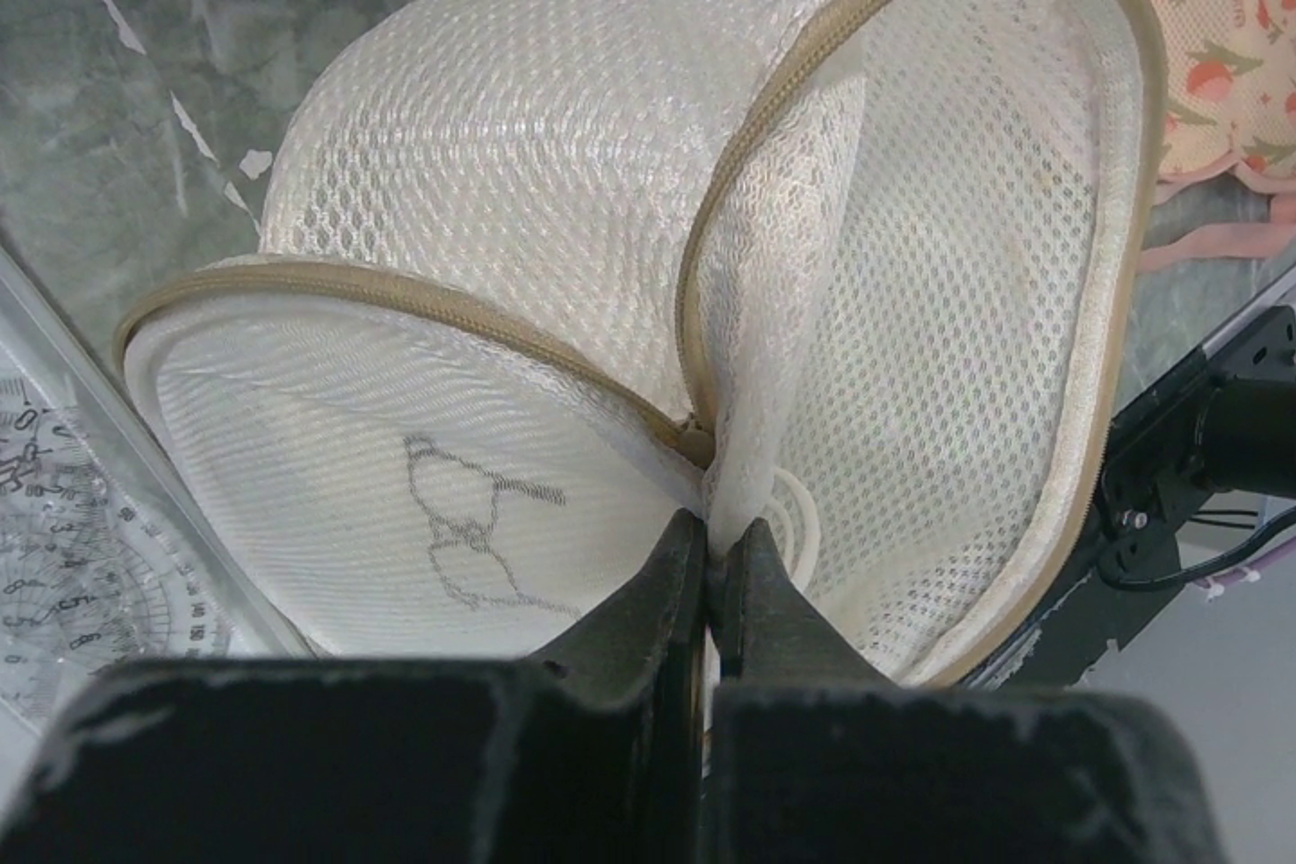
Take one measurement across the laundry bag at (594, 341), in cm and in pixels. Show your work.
True size ≈ 20.6 cm
Endpoints: (119, 341), (1120, 341)
Apparent size = 1120 − 119 = 1001 px
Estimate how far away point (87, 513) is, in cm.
20.1
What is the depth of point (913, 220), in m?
0.17
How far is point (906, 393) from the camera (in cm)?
17.5
